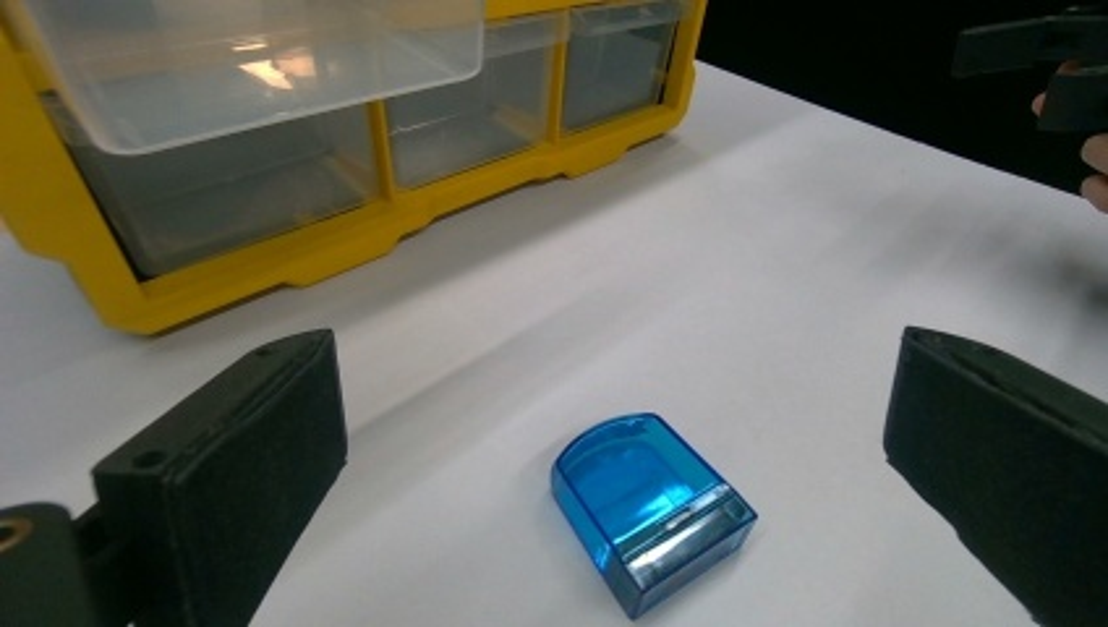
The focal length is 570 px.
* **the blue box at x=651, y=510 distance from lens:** 18.7 cm
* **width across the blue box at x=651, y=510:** 5.1 cm
